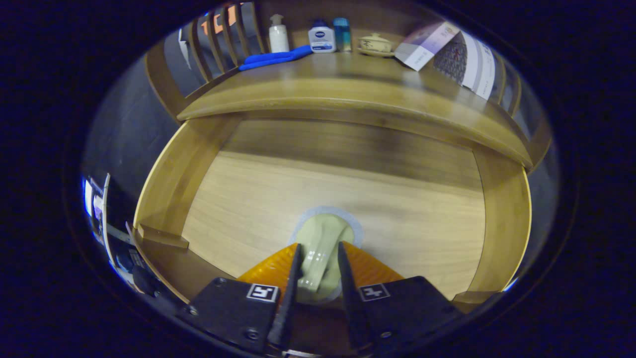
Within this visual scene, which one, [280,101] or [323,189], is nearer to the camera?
[280,101]

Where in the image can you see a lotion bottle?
[321, 39]

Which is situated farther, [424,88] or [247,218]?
[247,218]

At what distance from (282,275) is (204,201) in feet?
0.711

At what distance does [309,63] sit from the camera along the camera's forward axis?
7.41 inches

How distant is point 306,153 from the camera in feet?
0.767

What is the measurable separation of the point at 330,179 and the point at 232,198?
148 millimetres

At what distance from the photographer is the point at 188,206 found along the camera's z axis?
0.205 metres

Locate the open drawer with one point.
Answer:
[502,199]

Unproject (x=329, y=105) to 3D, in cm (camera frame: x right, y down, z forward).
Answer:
(0.5, -7.1, 11.8)

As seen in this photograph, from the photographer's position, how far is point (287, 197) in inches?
7.99

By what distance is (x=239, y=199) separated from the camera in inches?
8.20

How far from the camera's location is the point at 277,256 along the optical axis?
0.110 m

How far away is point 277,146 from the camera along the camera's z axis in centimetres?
24.8

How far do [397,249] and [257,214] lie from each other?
185 mm

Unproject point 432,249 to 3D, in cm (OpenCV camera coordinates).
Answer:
(14.1, 10.2, 15.0)

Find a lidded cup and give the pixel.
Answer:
[375, 44]

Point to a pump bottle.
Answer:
(278, 34)

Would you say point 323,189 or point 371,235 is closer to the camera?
point 371,235

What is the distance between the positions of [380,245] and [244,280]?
0.487 ft

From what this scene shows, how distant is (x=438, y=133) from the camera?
0.217 metres
